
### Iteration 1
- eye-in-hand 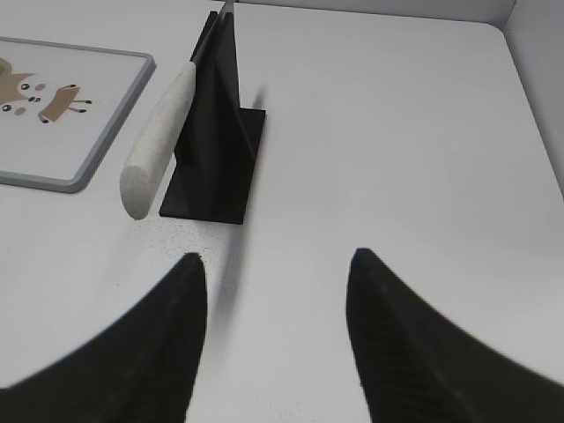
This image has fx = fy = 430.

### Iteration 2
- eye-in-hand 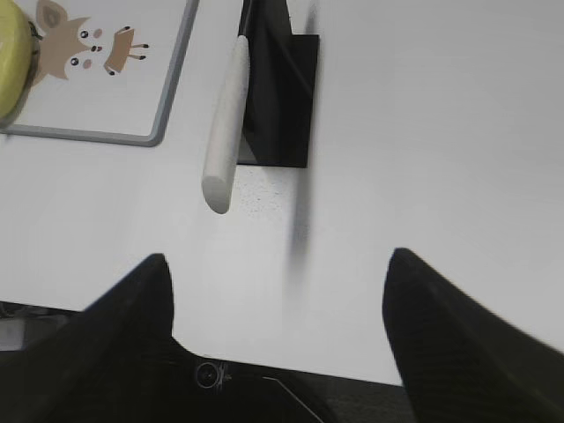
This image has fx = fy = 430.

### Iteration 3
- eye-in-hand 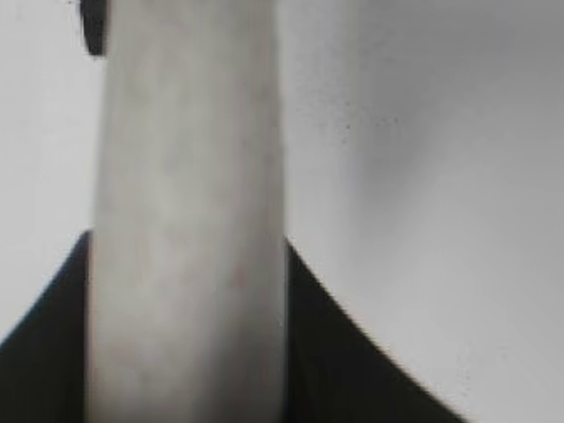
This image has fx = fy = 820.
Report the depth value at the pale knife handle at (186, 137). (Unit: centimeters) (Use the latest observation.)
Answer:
The camera depth at the pale knife handle at (186, 137) is 8 centimeters.
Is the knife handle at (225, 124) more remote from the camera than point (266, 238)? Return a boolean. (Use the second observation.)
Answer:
False
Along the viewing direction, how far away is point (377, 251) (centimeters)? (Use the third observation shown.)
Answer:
From where the picture was taken, point (377, 251) is about 27 centimeters away.
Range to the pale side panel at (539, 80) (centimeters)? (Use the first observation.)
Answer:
The range from the camera to the pale side panel at (539, 80) is 51 centimeters.
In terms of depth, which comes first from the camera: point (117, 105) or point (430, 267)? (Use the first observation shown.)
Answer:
Checking point (117, 105) against point (430, 267), the one with less depth is point (430, 267).
